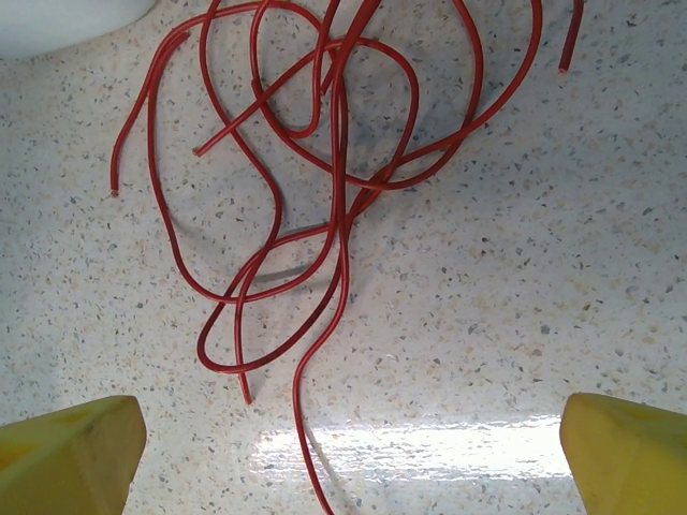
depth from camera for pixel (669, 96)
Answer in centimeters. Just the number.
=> 15.6
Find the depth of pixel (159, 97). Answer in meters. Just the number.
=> 0.220
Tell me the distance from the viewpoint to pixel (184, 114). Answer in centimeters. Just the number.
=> 21.6
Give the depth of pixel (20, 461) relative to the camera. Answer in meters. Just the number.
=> 0.065
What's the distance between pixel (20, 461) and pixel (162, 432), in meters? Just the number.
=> 0.184
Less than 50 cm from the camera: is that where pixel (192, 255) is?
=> yes
